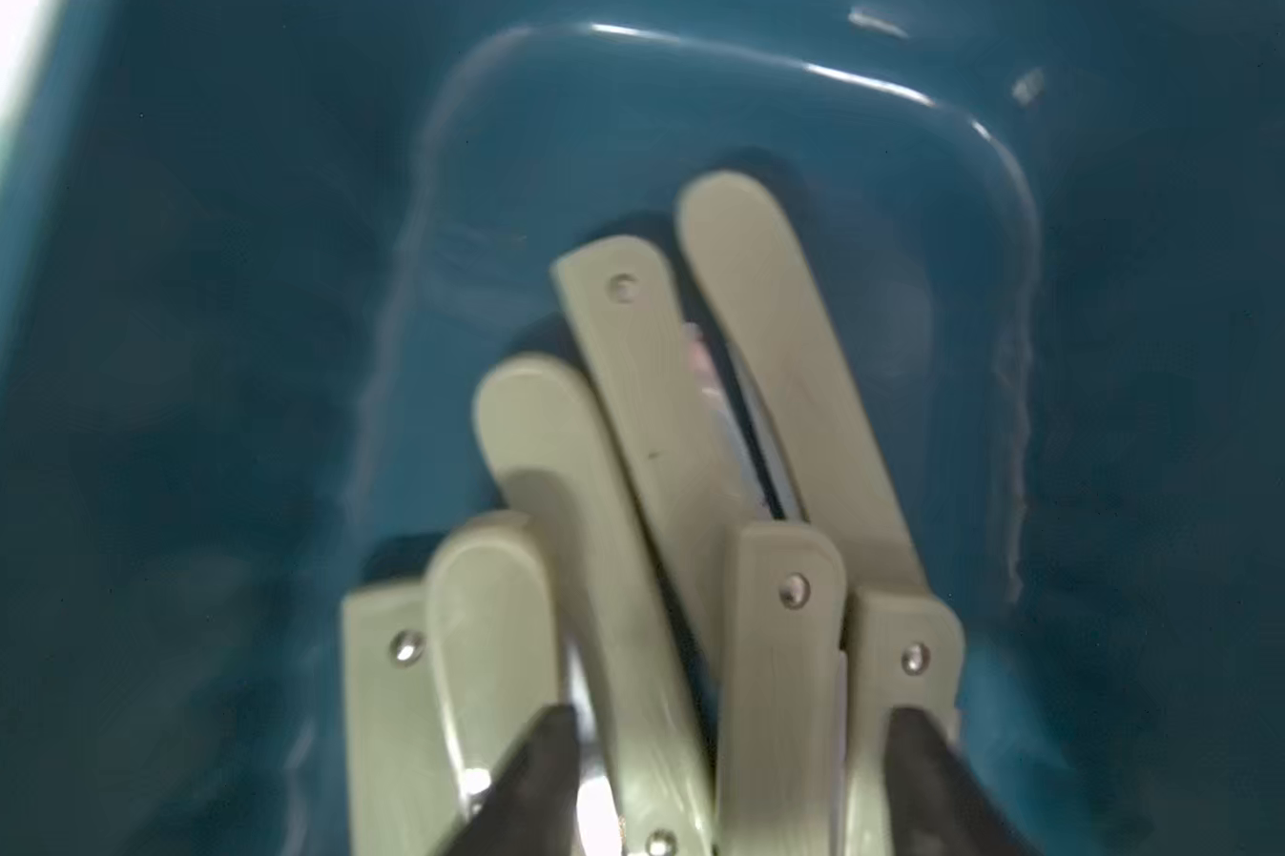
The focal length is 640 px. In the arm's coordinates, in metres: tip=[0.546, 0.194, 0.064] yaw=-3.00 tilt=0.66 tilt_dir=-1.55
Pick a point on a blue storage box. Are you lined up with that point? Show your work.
Blue storage box: at (221, 316)
Going straight down, the gripper lands at: (731, 733)
Offset right in the picture: about -0.074 m
Offset up in the picture: about 0.056 m
Picture right, in the arm's axes = (cos(yaw), sin(yaw)) = (cos(-3.00), sin(-3.00)) = (-0.990, -0.141)
Picture up, in the arm's axes = (-sin(yaw), cos(yaw)) = (0.141, -0.990)
Move = offset right * picture right + offset up * picture up = -0.074 * (-0.990, -0.141) + 0.056 * (0.141, -0.990) = (0.081, -0.045) m
Target = tip + move = (0.546, 0.194) + (0.081, -0.045) = (0.627, 0.149) m
Distance to move = sqrt(0.081^2 + (-0.045)^2) = 0.093 m
Lined up (within 0.02 m)? 0.093 >= 0.02, so no
